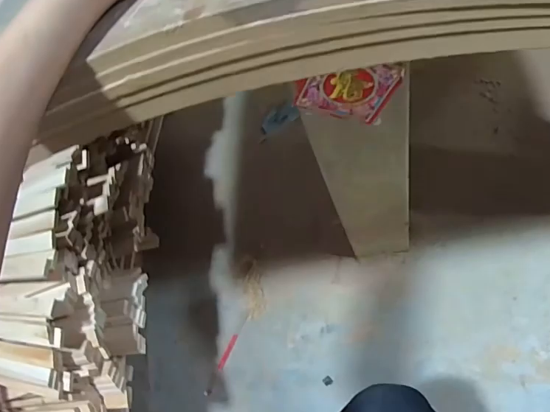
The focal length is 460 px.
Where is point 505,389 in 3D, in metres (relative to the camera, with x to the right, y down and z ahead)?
(0.450, 0.380, 0.790)

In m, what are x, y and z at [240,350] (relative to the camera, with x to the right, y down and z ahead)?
(-0.094, 0.325, 1.031)

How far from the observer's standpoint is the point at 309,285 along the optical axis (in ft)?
3.44

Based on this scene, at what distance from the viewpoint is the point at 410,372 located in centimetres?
87.9

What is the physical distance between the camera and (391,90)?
0.59m

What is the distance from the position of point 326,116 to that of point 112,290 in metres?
0.50

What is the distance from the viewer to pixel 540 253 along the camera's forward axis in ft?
2.96

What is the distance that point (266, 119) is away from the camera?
137.1cm

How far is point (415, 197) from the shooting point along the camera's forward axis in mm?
1152

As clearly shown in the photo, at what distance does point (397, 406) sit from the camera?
0.50 m

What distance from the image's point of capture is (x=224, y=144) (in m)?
1.38

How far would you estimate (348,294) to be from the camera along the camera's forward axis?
39.44 inches

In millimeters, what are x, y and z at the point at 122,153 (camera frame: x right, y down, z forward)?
(-326, -109, 914)
